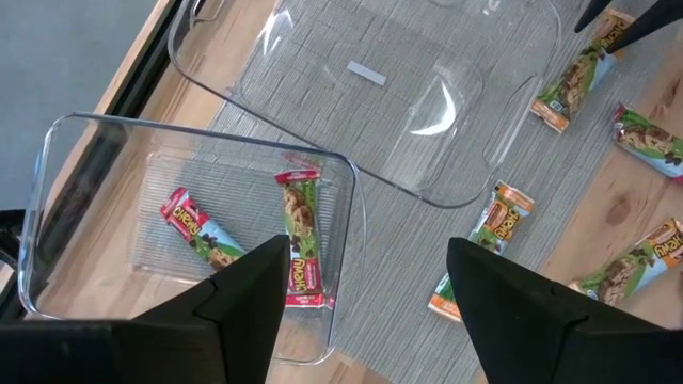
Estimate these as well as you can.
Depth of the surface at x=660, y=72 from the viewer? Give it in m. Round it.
0.34 meters or so.

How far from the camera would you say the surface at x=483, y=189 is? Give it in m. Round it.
I'd estimate 0.35 meters.

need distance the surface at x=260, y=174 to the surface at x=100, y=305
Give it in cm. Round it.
Just about 21 centimeters.

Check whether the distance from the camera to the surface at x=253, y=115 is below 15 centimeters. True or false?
false

